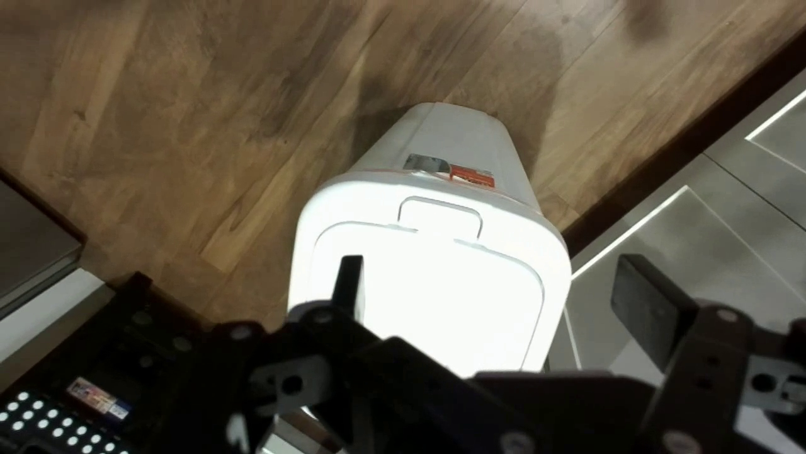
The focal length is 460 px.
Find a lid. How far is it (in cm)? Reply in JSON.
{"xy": [434, 278], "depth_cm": 51.4}
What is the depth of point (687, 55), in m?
0.896
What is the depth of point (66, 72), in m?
1.117
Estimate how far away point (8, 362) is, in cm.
110.9
